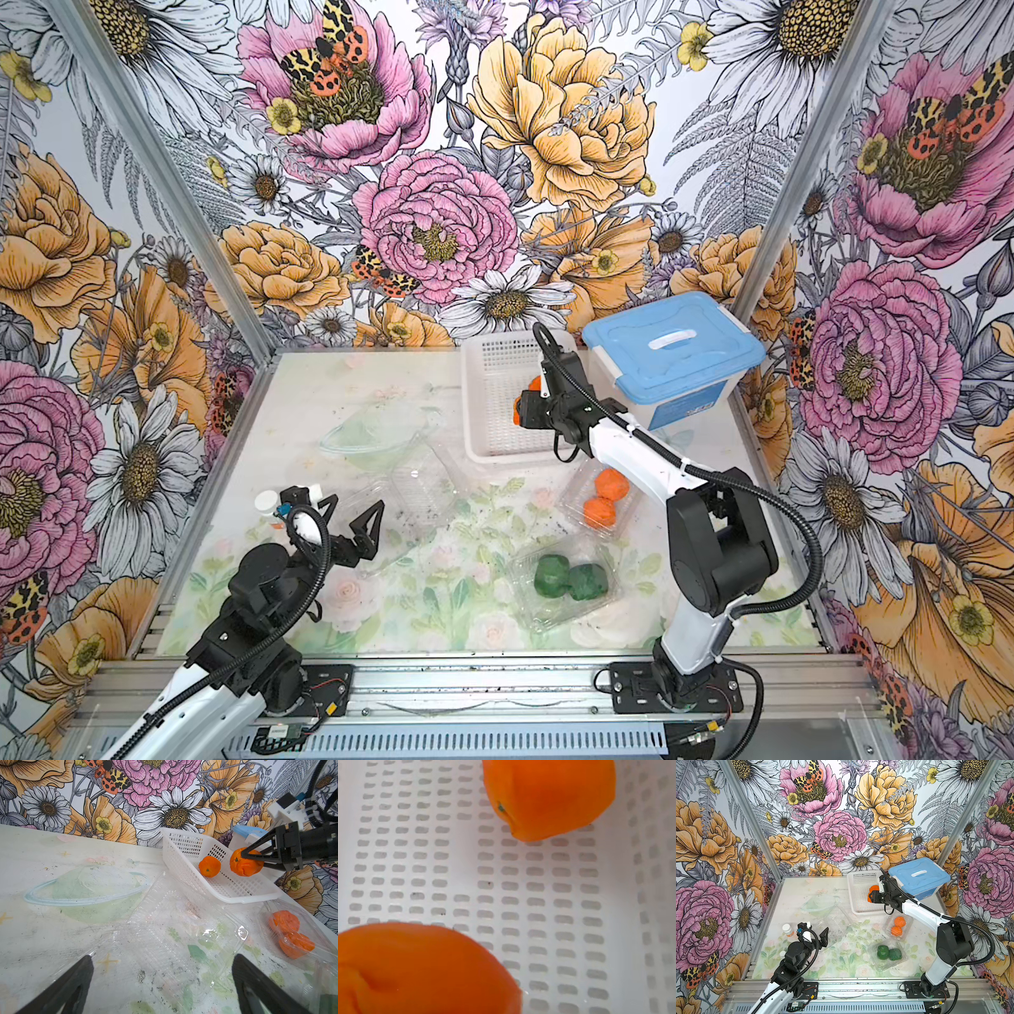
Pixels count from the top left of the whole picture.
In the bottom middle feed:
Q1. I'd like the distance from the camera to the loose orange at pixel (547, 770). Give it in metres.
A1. Depth: 0.202 metres.

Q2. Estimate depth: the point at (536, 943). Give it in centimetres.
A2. 25.2 centimetres.

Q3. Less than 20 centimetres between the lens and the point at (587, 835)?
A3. no

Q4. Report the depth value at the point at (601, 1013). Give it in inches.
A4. Looks like 9.7 inches.

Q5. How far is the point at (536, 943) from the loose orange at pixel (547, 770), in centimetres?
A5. Just about 10.4 centimetres.

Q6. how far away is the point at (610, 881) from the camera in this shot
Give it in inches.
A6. The depth is 10.2 inches.

